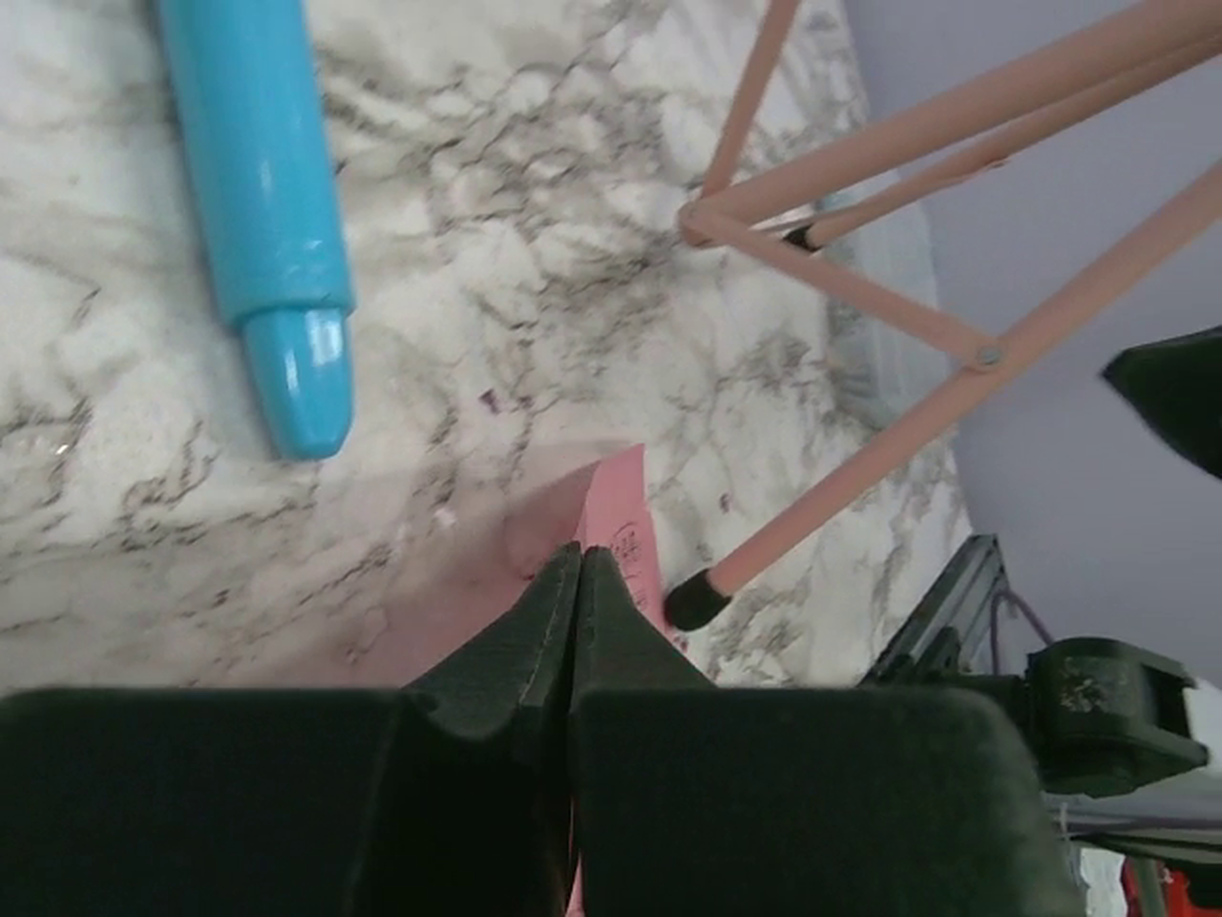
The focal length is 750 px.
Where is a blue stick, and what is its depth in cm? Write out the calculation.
Location: (258, 172)
Opposite edges: (201, 237), (338, 212)
Apparent span = √((338 − 201)² + (237 − 212)²) = 139 px
Physical span ≈ 3.2 cm
Depth = focal length × physical span / apparent span = 750 × 3.2 / 139 = 17.3 cm
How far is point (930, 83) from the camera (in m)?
0.71
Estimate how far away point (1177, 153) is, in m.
0.62
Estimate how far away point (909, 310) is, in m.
0.26
